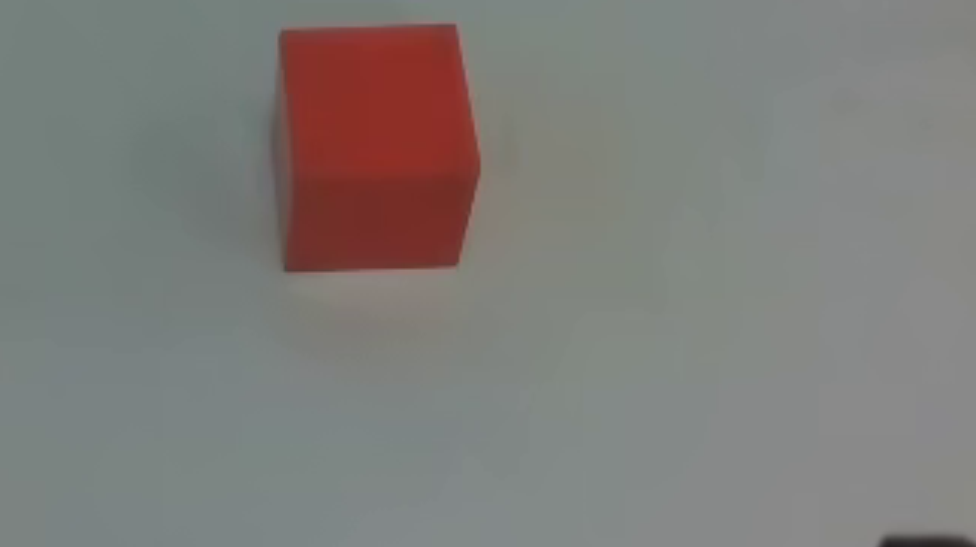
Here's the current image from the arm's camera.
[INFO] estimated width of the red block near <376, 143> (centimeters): 4.2
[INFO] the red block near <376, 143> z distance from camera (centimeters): 38.6
